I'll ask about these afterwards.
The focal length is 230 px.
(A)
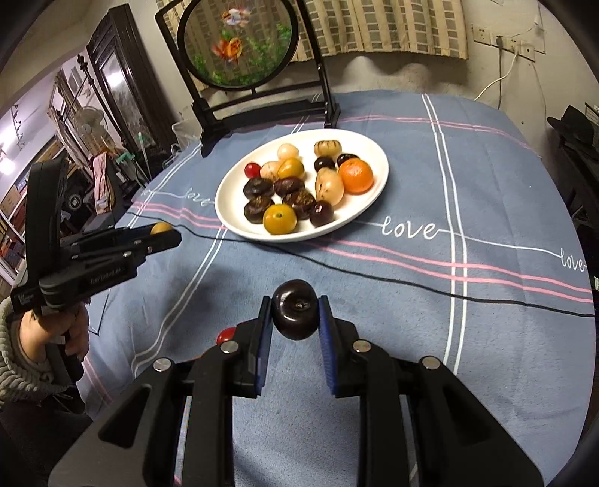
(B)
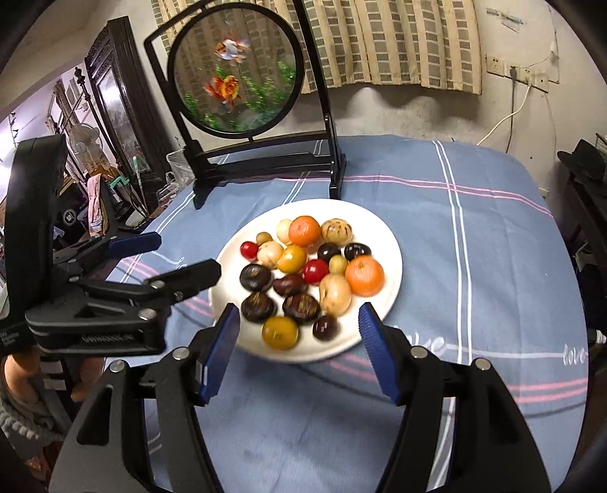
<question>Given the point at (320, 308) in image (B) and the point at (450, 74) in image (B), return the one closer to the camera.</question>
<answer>The point at (320, 308) in image (B)</answer>
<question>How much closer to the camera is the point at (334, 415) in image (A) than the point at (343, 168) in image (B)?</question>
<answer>12.3in</answer>
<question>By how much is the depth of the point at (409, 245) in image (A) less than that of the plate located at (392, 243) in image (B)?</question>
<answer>2.0in</answer>
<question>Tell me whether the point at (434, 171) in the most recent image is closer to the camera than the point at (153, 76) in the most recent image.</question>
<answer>Yes</answer>
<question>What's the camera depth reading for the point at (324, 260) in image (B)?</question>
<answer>11.9in</answer>
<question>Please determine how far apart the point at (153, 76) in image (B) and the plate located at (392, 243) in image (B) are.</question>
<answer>66.6in</answer>
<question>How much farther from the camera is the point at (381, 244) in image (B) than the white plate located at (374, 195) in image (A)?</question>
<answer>1.9in</answer>
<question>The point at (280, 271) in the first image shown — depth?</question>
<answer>10.2in</answer>
